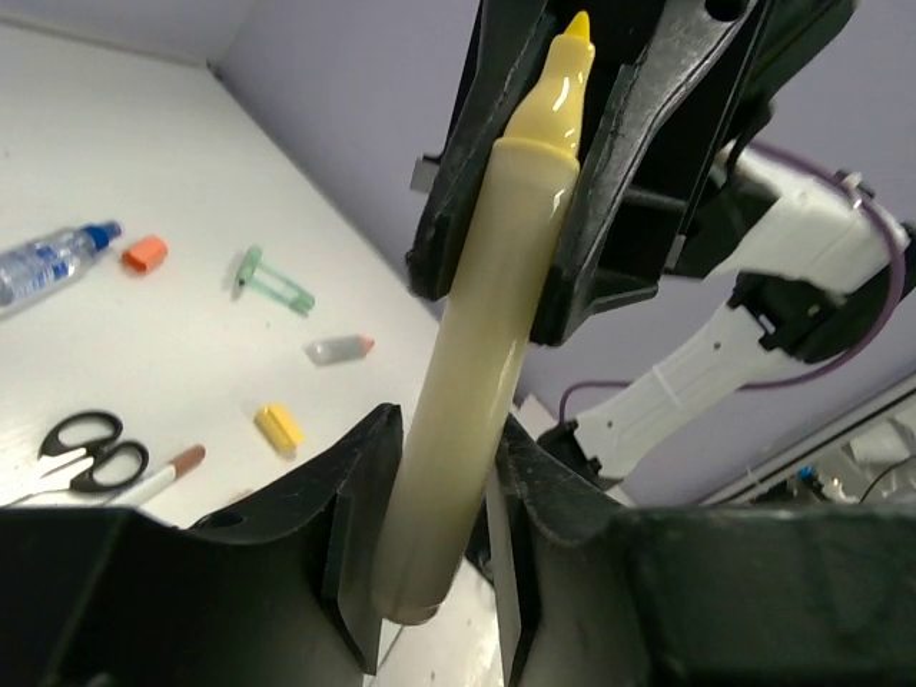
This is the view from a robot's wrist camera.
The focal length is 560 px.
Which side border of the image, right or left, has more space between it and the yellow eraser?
Right.
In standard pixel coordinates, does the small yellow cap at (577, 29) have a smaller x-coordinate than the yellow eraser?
No.
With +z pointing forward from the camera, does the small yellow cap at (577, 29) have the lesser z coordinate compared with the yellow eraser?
Yes.
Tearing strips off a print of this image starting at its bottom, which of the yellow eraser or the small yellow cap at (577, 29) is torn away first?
The yellow eraser.
